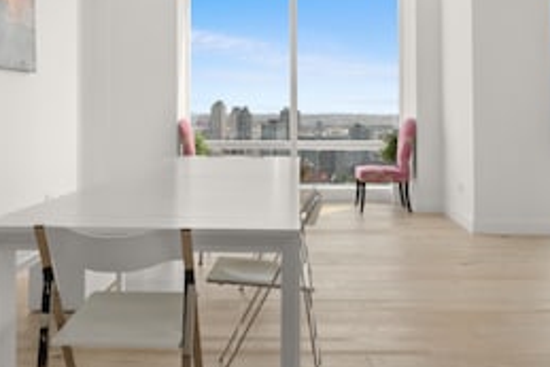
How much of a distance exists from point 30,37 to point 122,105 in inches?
97.9

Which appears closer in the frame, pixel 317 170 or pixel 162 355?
pixel 162 355

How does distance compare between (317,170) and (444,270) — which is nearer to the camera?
(444,270)

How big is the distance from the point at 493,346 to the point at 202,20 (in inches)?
239

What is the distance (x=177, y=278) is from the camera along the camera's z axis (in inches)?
166

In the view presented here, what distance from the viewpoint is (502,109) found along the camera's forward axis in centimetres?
636

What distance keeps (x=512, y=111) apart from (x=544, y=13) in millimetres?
961

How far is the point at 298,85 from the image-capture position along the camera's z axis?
27.3 ft

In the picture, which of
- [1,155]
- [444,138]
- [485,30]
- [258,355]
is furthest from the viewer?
[444,138]

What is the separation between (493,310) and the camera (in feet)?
13.1

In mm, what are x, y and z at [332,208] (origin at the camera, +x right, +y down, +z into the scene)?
(669, 275, 7951)

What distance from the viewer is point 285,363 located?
2.15 metres

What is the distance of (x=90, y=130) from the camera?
24.9ft

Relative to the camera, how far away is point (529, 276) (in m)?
4.78

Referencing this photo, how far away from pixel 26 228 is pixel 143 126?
5681mm

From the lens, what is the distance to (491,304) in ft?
13.5

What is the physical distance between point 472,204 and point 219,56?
143 inches

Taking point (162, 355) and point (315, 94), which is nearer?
point (162, 355)

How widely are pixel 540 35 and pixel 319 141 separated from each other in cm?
306

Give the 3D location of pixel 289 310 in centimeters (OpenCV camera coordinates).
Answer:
(5, 38, 214)

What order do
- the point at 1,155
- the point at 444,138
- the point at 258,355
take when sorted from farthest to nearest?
1. the point at 444,138
2. the point at 1,155
3. the point at 258,355

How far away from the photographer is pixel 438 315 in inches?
154

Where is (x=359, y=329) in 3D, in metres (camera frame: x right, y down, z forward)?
(0.45, 0.75, 3.66)
